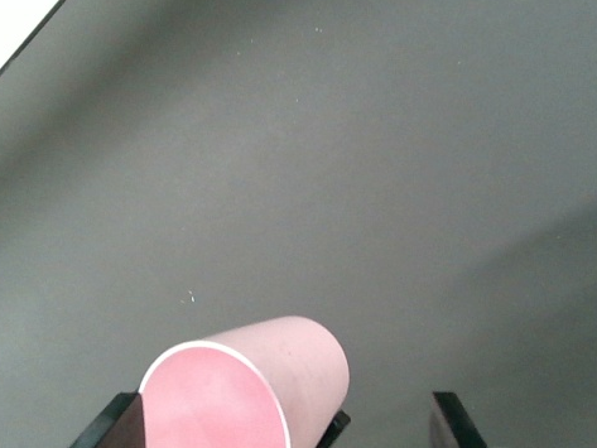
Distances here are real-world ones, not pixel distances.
Calculate the distance from pixel [308, 179] to pixel [473, 17]. Answer: about 9.9 in
Identify whichever of pixel [73, 275] and pixel [17, 436] lies farther from the camera. Answer: pixel [17, 436]
Looking at this photo, what's the depth of pixel [97, 210]? Answer: about 28.3 in
From where this photo was taken, how far away is pixel [437, 366]? Answer: about 23.6 in
which is nearer, pixel [287, 139] or pixel [473, 17] Answer: pixel [473, 17]
distance camera pixel [308, 179] Answer: about 23.7 in
